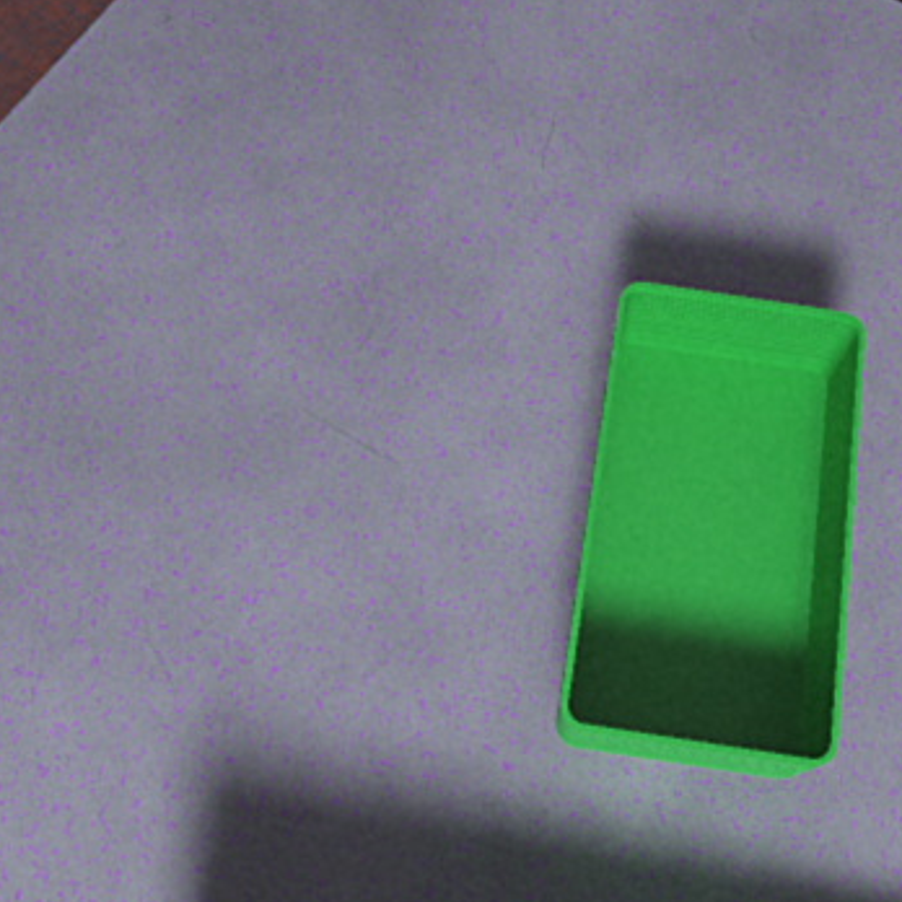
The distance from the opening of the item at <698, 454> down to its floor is 3 centimetres.
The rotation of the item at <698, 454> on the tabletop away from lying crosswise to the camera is 80 degrees.
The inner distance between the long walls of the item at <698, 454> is 6 centimetres.
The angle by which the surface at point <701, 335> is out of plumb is 0 degrees.
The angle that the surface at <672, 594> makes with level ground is 0 degrees.
